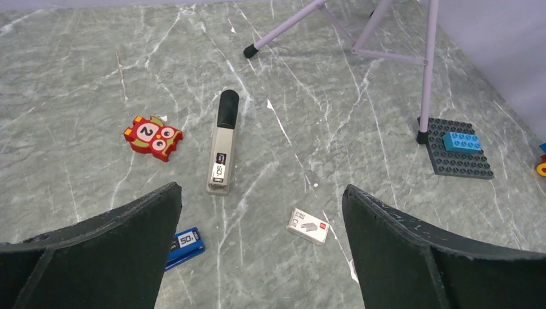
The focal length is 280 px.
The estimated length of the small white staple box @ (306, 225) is 56 millimeters.
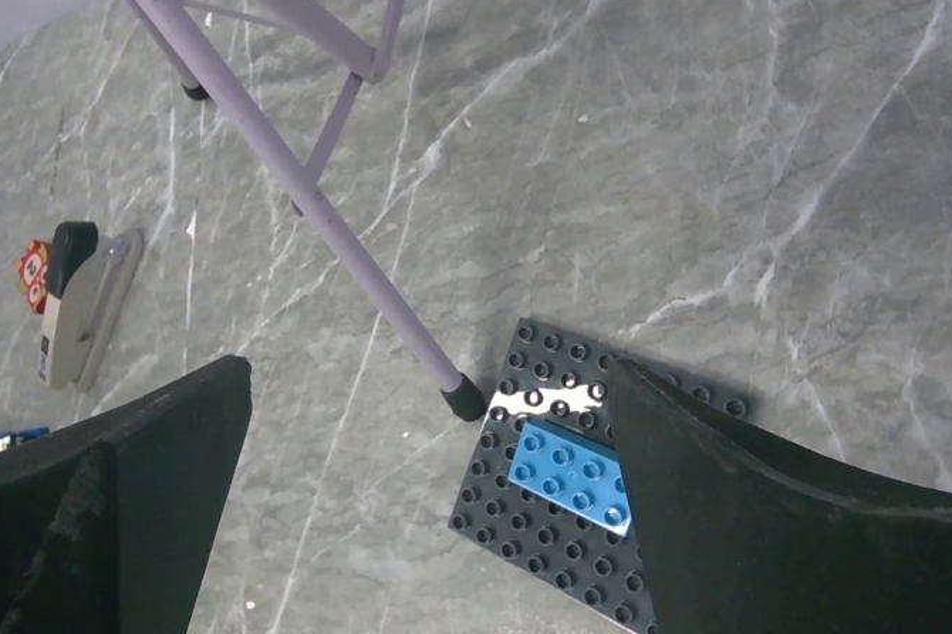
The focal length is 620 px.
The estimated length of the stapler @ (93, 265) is 137 millimeters.
